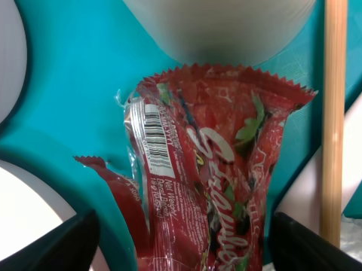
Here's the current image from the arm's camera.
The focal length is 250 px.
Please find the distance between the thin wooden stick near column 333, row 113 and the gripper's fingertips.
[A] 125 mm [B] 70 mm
B

